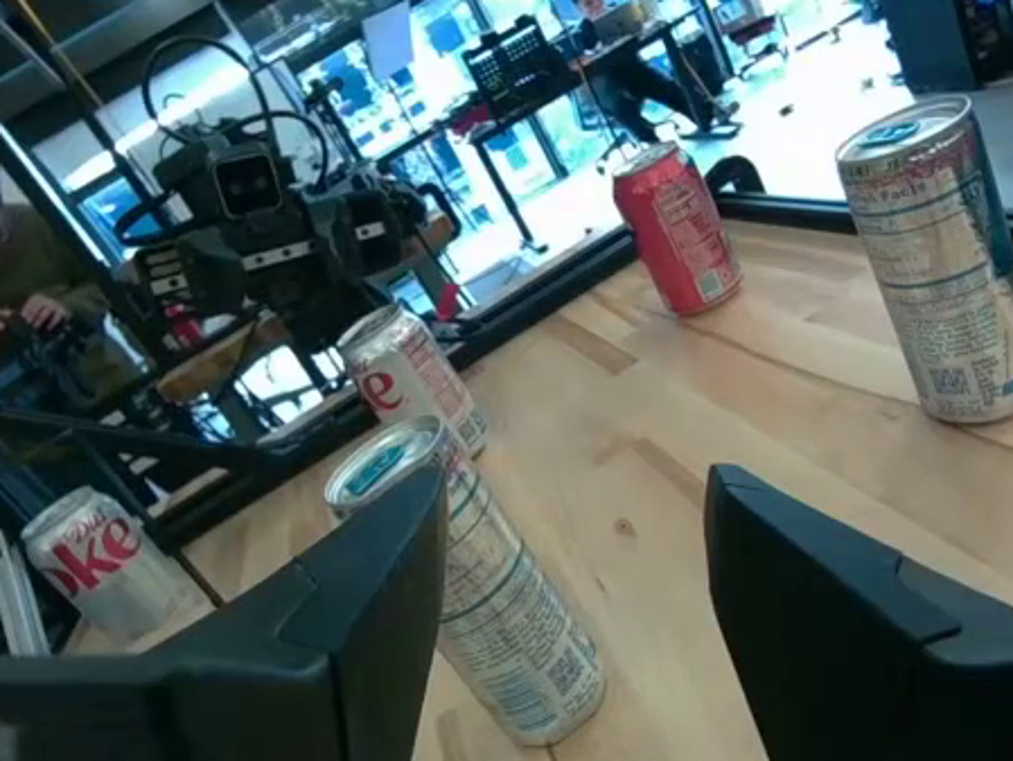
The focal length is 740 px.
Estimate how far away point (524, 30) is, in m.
3.44
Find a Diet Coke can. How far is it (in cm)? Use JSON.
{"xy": [400, 371], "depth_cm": 51.3}
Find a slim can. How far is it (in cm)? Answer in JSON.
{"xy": [917, 177], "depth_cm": 28.1}
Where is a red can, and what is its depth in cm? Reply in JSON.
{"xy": [662, 193], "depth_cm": 53.3}
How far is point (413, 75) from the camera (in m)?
3.31
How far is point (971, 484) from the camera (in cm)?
30.6
